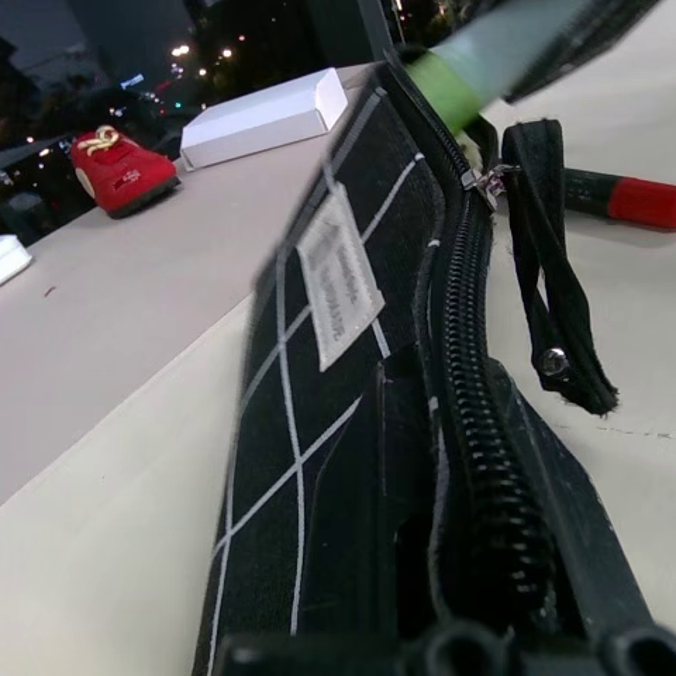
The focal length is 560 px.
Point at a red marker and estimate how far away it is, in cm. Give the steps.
Pixel: (634, 203)
Edge pixels: (626, 222), (633, 178)
Span in pixels = √((633 − 626)² + (222 − 178)²) = 45 px
True span ≈ 1.9 cm
Depth = focal length × true span / span in pixels = 560 × 1.9 / 45 = 23.6 cm
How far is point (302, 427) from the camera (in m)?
0.147
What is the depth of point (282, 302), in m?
0.187
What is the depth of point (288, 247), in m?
0.196
